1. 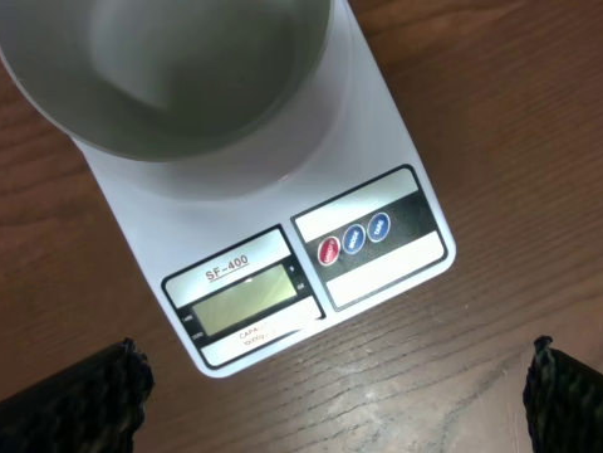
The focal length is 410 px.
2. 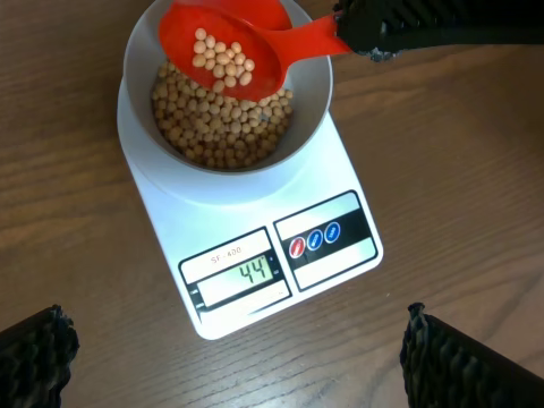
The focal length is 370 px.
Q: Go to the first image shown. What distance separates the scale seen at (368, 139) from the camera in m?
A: 0.204
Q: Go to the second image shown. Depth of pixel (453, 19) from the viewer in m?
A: 0.121
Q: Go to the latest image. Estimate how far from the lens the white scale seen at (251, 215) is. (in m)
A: 0.263
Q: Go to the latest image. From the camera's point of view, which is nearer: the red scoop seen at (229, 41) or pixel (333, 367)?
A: red scoop seen at (229, 41)
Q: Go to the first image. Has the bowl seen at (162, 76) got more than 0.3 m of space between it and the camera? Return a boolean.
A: false
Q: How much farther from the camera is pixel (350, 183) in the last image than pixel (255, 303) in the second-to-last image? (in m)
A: 0.066
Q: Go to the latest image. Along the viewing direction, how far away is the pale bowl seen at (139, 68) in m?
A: 0.210
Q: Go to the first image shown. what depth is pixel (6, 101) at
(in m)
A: 0.235
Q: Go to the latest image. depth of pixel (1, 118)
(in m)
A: 0.258
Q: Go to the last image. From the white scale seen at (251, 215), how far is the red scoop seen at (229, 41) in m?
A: 0.117
